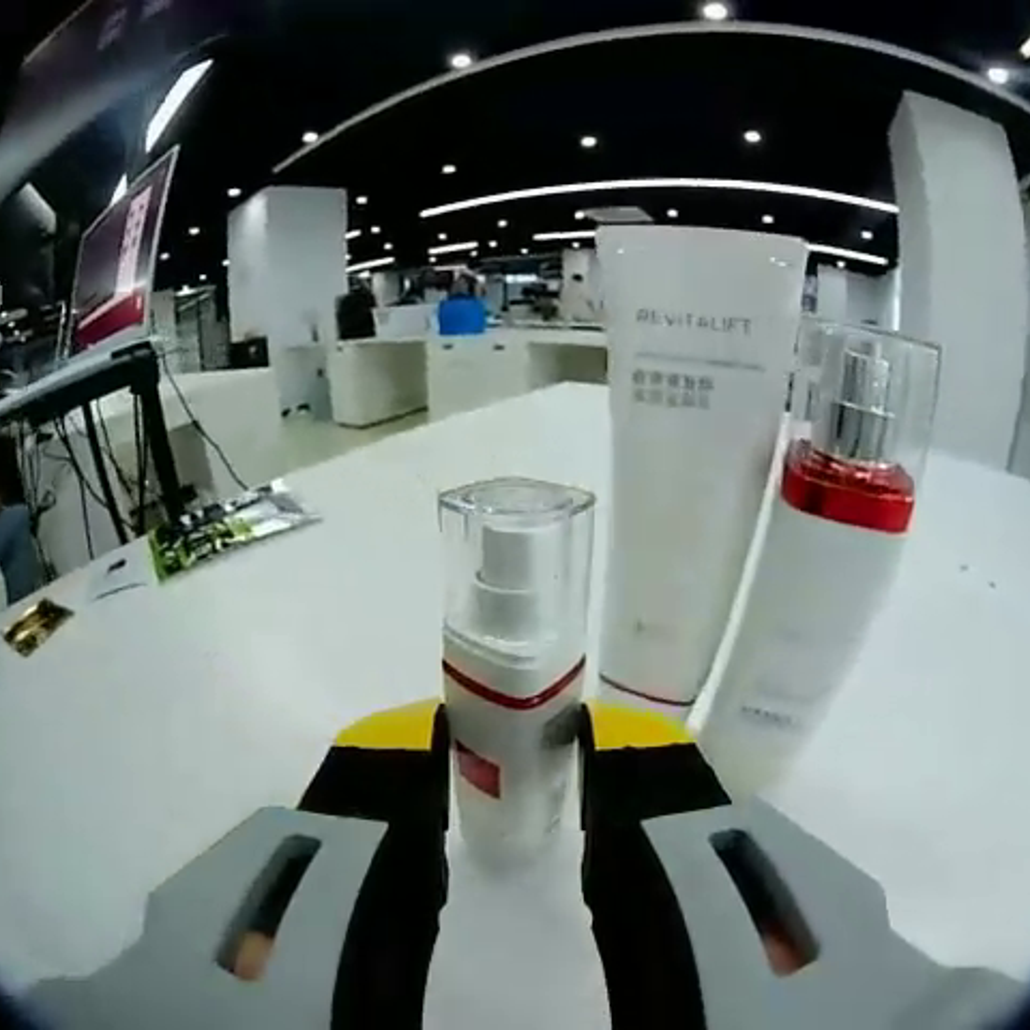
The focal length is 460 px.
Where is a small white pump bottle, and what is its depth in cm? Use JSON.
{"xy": [511, 666], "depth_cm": 8.8}
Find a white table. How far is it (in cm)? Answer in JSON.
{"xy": [209, 709], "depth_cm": 17.1}
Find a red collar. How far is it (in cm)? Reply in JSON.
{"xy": [848, 492], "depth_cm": 8.5}
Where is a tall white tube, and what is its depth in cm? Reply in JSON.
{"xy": [689, 462], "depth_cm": 11.5}
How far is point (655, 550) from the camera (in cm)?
12.7
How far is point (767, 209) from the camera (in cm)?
409.0
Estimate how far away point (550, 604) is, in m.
0.09
